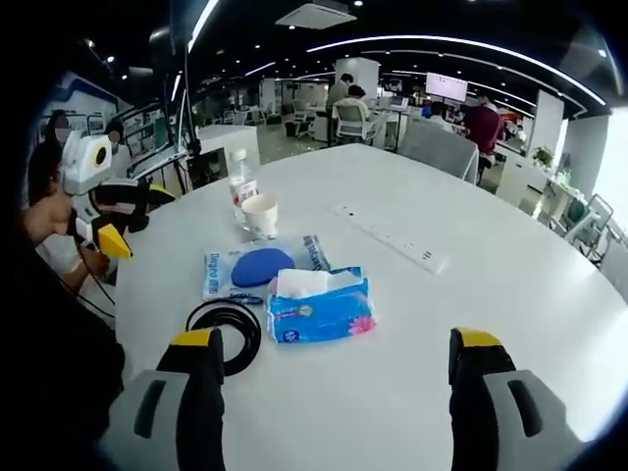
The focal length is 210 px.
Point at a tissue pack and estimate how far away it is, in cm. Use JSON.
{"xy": [339, 313], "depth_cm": 25.7}
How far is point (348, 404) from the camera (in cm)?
18.9
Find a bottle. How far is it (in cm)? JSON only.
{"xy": [242, 182], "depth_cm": 37.7}
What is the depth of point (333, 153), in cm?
91.8
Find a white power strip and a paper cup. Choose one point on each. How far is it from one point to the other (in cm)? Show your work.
White power strip: at (415, 250), depth: about 40.0 cm
Paper cup: at (262, 230), depth: about 37.8 cm
Gap across the image: about 30.3 cm
Depth gap = 40.0 - 37.8 = 2.2 cm
Distance = sqrt(gap across the image^2 + depth gap^2) = sqrt(30.3^2 + 2.2^2) = 30.4 cm
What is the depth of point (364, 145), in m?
1.050
